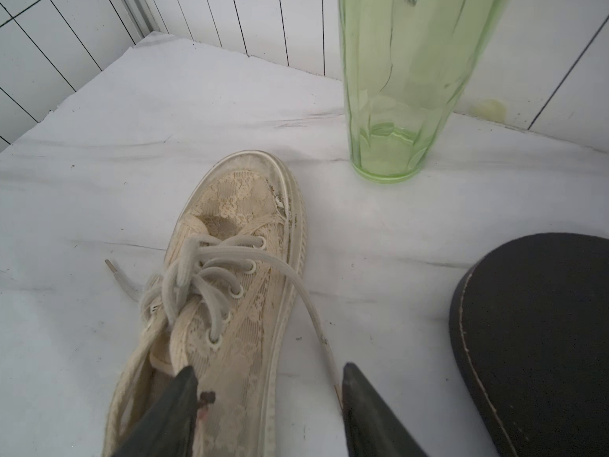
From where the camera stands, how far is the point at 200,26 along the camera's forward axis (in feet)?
1.270

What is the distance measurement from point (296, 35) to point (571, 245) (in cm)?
30.1

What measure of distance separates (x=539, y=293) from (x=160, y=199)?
0.295 metres

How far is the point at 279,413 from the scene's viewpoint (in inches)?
6.26

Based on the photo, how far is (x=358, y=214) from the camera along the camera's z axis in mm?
222

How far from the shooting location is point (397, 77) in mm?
152

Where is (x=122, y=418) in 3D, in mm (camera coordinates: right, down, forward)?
(-77, 75, 101)

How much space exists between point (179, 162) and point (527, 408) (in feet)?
1.026

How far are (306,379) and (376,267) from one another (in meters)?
0.085

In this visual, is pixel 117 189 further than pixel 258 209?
Yes

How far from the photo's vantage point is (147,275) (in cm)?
21.2

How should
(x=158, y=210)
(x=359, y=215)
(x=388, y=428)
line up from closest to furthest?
(x=388, y=428) → (x=359, y=215) → (x=158, y=210)

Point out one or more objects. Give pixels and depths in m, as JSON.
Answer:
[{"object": "green cup", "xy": [398, 96], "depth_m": 0.161}]

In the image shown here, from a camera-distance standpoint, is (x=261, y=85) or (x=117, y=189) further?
(x=261, y=85)

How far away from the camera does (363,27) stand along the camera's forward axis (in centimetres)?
14.3

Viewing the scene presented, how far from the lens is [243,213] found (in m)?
0.194

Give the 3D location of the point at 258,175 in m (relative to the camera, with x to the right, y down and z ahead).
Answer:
(-0.036, -0.037, 0.197)

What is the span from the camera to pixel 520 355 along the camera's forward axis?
0.494 ft
